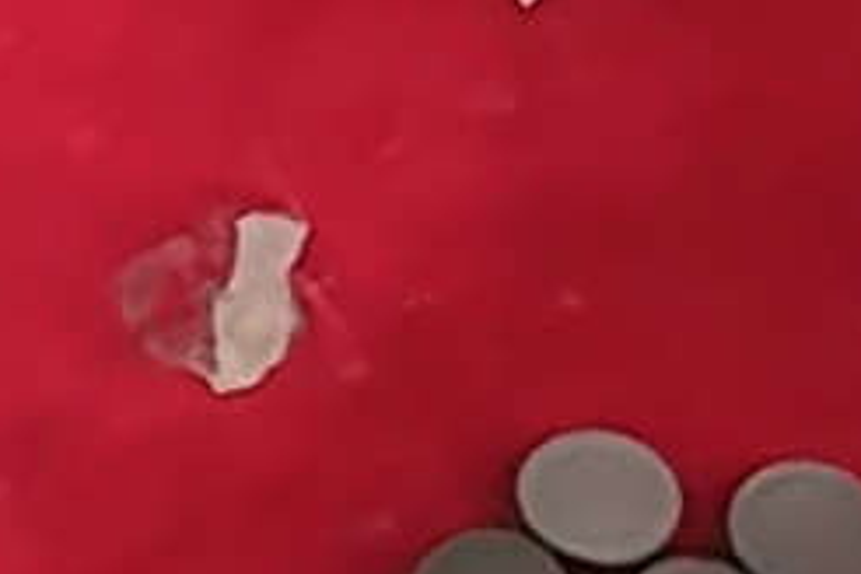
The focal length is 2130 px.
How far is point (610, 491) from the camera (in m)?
0.432
